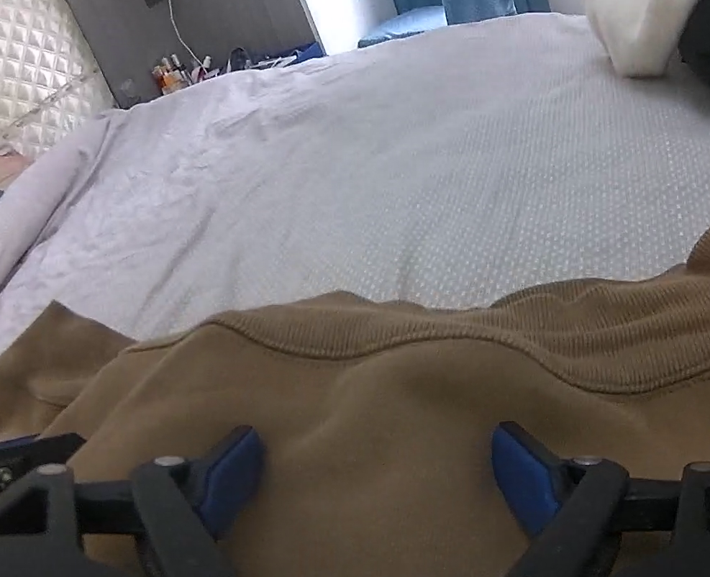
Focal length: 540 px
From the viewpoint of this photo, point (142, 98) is 141.8 centimetres away.
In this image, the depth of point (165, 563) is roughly 5.9 centimetres.
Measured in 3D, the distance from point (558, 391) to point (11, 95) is 134.9 centimetres.
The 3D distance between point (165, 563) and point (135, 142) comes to 94.6 centimetres.
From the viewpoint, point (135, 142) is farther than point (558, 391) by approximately 75.2 centimetres.
